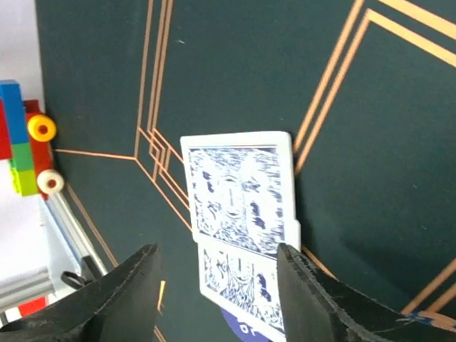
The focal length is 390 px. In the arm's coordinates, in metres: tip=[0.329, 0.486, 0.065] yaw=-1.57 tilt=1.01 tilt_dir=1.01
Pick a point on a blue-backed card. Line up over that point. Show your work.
Blue-backed card: at (237, 163)
Going straight down, the gripper lands at: (298, 242)
Gap right in the picture: about -0.035 m
Gap up in the picture: about 0.030 m
Picture right, in the arm's axes = (cos(yaw), sin(yaw)) = (cos(-1.57), sin(-1.57)) = (0.001, -1.000)
Picture up, in the arm's axes = (-sin(yaw), cos(yaw)) = (1.000, 0.001)
Move = gap right * picture right + gap up * picture up = -0.035 * (0.001, -1.000) + 0.030 * (1.000, 0.001) = (0.030, 0.035) m
Goal = tip + move = (0.329, 0.486) + (0.030, 0.035) = (0.359, 0.521) m
Length of the move = sqrt(0.030^2 + 0.035^2) = 0.046 m
Lined up already (within 0.02 m)? 0.046 >= 0.02, so no
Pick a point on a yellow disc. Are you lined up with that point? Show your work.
Yellow disc: at (41, 126)
Going straight down, the gripper lands at: (298, 242)
Gap right in the picture: about -0.363 m
Gap up in the picture: about 0.010 m
Picture right, in the arm's axes = (cos(yaw), sin(yaw)) = (cos(-1.57), sin(-1.57)) = (0.001, -1.000)
Picture up, in the arm's axes = (-sin(yaw), cos(yaw)) = (1.000, 0.001)
Move = gap right * picture right + gap up * picture up = -0.363 * (0.001, -1.000) + 0.010 * (1.000, 0.001) = (0.010, 0.363) m
Goal = tip + move = (0.329, 0.486) + (0.010, 0.363) = (0.339, 0.849) m
Length of the move = sqrt(0.010^2 + 0.363^2) = 0.363 m
Lined up (within 0.02 m)? 0.363 >= 0.02, so no
